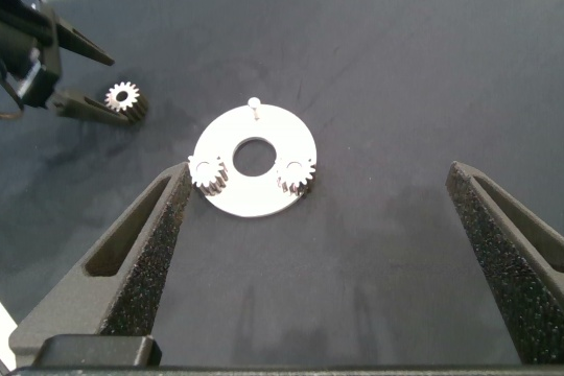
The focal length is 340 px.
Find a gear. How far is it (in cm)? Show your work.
Location: (123, 100)
Opposite edges: (120, 111), (137, 87)
Size in the image = √((137 − 120)² + (111 − 87)²) = 29 px
Physical size ≈ 3.4 cm
Distance = focal length × physical size ÷ size in the image = 340 × 3.4 ÷ 29 = 39.9 cm
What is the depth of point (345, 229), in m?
0.349
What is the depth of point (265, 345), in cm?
31.2
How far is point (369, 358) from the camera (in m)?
0.303
